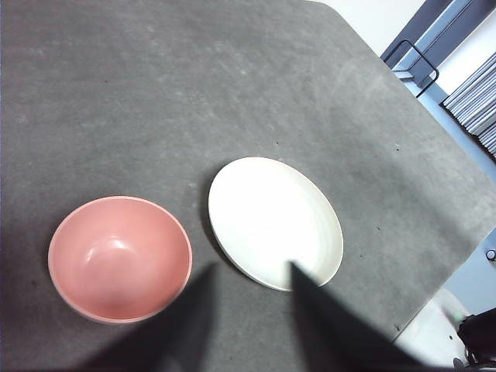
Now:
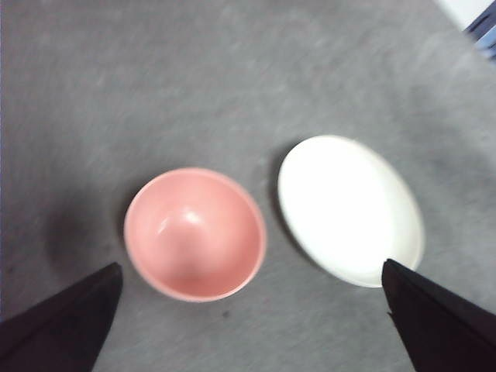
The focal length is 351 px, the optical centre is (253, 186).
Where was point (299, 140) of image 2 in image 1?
[227, 162]
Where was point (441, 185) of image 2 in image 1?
[361, 194]
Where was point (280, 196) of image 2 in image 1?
[210, 215]
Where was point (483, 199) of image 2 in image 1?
[399, 204]
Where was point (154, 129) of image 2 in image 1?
[81, 160]
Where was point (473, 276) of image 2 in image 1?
[394, 274]
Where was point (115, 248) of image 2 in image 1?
[42, 282]
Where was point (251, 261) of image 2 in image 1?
[180, 280]
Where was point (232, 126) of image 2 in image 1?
[162, 153]
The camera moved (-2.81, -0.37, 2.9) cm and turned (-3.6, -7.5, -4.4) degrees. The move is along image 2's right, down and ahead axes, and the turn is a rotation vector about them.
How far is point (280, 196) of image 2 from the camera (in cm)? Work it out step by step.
In image 1: (210, 215)
Lens distortion: small
With the camera's turn undone = (210, 215) rotated by (3.6, 7.5, 4.4) degrees = (255, 191)
Parallax in x = 255 - 280 = -25 px
Pixels from centre = 255 - 253 = 2 px
Depth = (focal length * move right - pixels from centre * move ahead) / parallax = (351 * (-2.81) - 2 * 2.9) / (-25) = (-986.31 - 5.8) / (-25) = -992.11 / (-25) = 39.7 cm
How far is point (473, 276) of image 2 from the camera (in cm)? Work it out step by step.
In image 1: (394, 274)
Lens distortion: small
With the camera's turn undone = (394, 274) rotated by (3.6, 7.5, 4.4) degrees = (441, 268)
Parallax in x = 441 - 473 = -32 px
Pixels from centre = 441 - 253 = 188 px
Depth = (focal length * move right - pixels from centre * move ahead) / parallax = (351 * (-2.81) - 188 * 2.9) / (-32) = (-986.31 - 545.2) / (-32) = -1531.51 / (-32) = 47.9 cm
